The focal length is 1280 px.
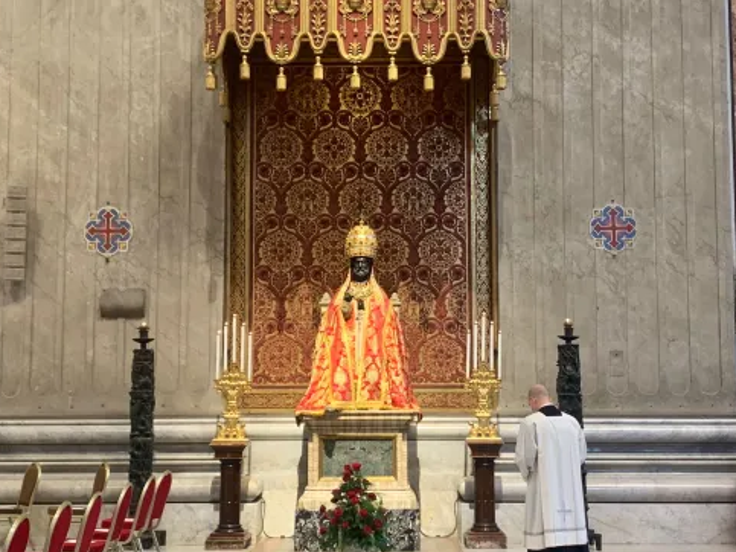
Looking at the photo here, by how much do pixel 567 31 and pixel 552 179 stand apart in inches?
56.7

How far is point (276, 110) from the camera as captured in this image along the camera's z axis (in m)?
12.5

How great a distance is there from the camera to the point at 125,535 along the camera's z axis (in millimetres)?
8890

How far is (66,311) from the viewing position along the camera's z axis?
11920 millimetres

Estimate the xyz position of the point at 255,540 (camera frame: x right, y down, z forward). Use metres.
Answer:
(-1.00, 2.35, 11.32)

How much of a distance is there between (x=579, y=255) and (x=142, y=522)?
5004 mm

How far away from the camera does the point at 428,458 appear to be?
461 inches

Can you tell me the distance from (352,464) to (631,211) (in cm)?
375

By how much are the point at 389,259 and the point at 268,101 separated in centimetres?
195

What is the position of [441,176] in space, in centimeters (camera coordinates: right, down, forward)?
(71, -97, 1241)

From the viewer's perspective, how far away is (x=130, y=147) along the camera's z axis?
476 inches

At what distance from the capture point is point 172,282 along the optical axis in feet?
39.3

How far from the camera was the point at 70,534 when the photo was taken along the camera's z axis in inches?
439

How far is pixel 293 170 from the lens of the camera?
12.4 m

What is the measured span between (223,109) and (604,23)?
3729 millimetres

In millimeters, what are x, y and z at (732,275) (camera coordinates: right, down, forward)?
(3433, -7, 11978)

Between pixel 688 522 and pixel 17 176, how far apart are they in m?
6.93

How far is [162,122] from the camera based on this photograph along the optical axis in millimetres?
12120
